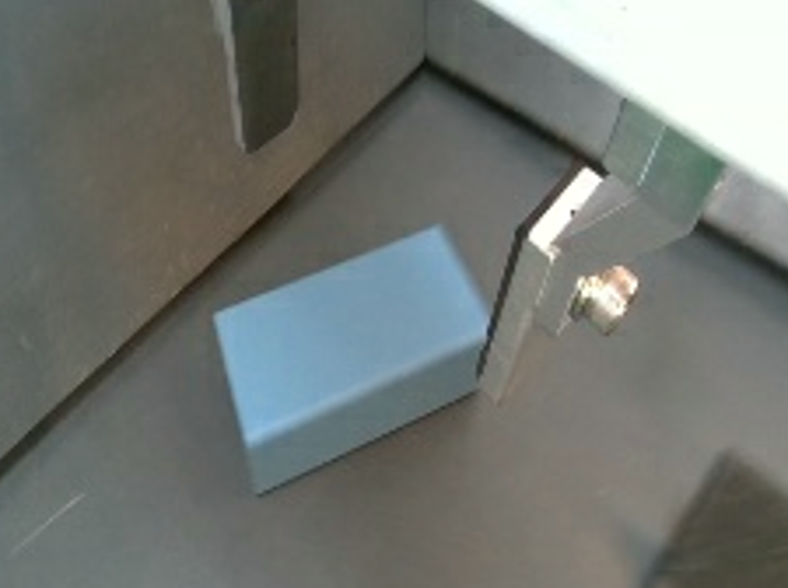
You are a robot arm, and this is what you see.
Q1. how big is the small rectangular block lengthwise
Use millimetres. Roughly is fine. Leave out the unit.
A1. 100

